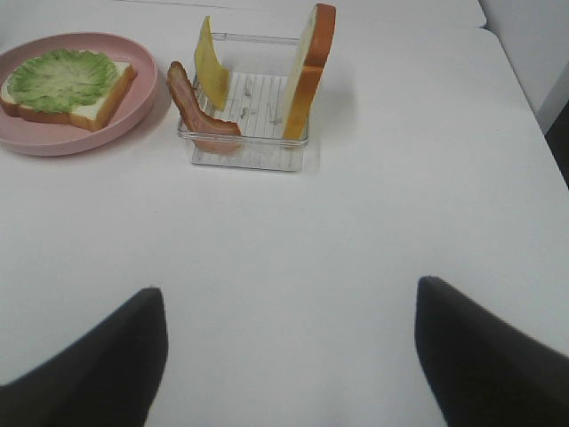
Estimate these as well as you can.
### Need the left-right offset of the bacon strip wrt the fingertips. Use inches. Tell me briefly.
Probably 3.2 inches left.

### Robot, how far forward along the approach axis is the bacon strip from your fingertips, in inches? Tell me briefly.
Approximately 14.1 inches.

